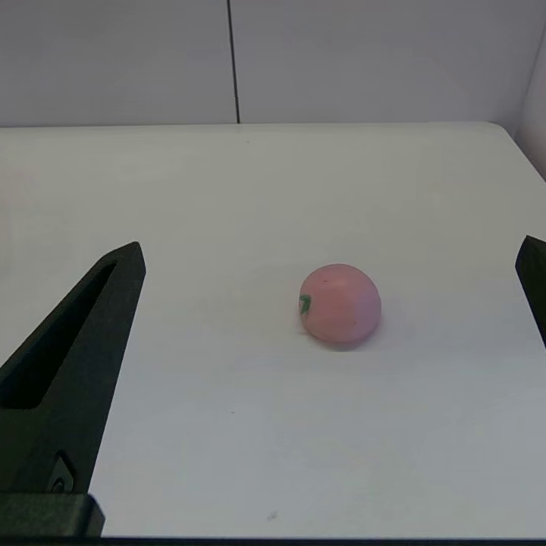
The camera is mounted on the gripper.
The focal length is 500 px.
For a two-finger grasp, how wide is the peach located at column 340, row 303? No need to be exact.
Just about 68 millimetres.
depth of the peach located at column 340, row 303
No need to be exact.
Around 390 millimetres.
